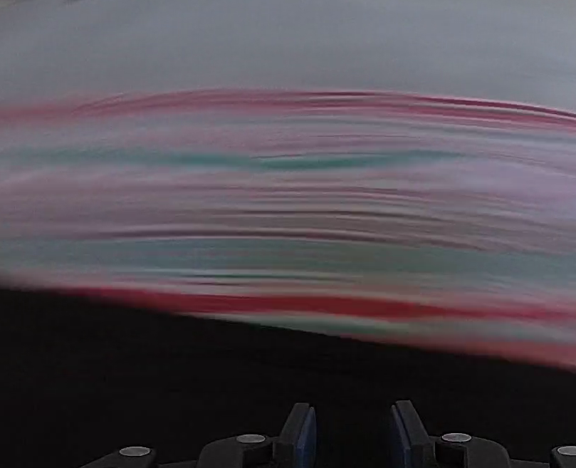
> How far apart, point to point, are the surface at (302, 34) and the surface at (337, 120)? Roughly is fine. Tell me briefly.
Looks like 12 inches.
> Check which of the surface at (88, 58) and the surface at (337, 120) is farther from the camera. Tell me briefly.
The farther one is the surface at (88, 58).
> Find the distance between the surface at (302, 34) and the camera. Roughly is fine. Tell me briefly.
That's 28 inches.
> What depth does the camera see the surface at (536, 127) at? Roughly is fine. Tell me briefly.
It's 18 inches away.
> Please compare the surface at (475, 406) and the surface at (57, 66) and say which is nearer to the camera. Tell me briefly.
Pretty sure it's the surface at (475, 406).
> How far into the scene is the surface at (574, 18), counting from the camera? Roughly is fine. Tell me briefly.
That's 32 inches.
